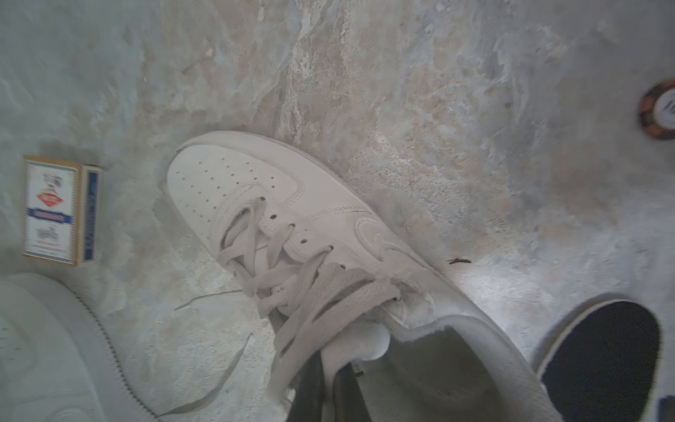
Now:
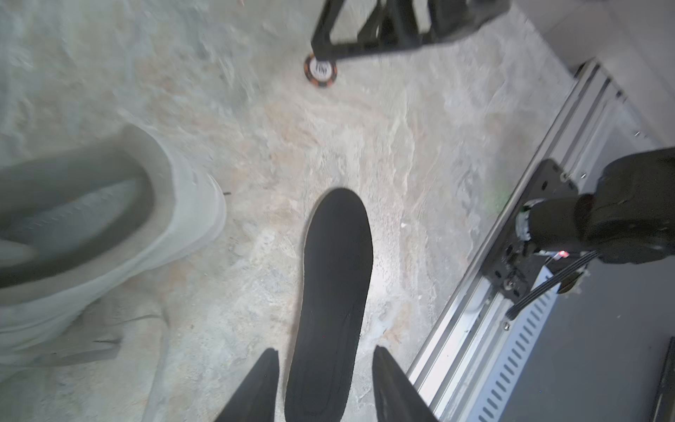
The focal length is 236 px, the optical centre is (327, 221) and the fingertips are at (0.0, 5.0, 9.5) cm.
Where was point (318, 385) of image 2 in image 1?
out of view
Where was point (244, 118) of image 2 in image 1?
[520, 169]
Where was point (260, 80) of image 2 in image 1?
[562, 116]
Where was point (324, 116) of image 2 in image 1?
[644, 186]
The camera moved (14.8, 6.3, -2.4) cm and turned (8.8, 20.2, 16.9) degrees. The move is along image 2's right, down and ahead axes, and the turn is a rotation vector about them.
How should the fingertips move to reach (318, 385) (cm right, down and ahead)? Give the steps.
In image 1: out of view, so can't triangulate
Depth by eye: about 23.1 cm
Right of the camera: about -0.8 cm
Down from the camera: about 15.0 cm
Offset = (right, down, depth) - fingertips = (-0.8, 15.0, 23.1) - (0.0, 5.0, 9.5) = (-0.8, 10.0, 13.6) cm
Between the fingers? no
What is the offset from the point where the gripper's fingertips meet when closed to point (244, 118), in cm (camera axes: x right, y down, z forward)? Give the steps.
In image 1: (520, 169)
Lens distortion: small
Without the rotation = (520, 169) rotated by (-8.8, -20.2, -16.9) degrees = (393, 179)
Parallax in x = 393 - 244 = 149 px
Pixels from centre = 393 - 327 = 66 px
Depth = (focal length * move right - pixels from centre * move ahead) / parallax = (236 * 14.8 - 66 * (-2.4)) / 149 = (3492.8 - (-158.4)) / 149 = 3651.2 / 149 = 24.5 cm
Right of the camera: about -8.6 cm
Down from the camera: about -10.0 cm
Offset = (right, down, depth) - fingertips = (-8.6, -10.0, 24.5) - (0.0, 5.0, 9.5) = (-8.6, -15.0, 15.0) cm
Between the fingers? no
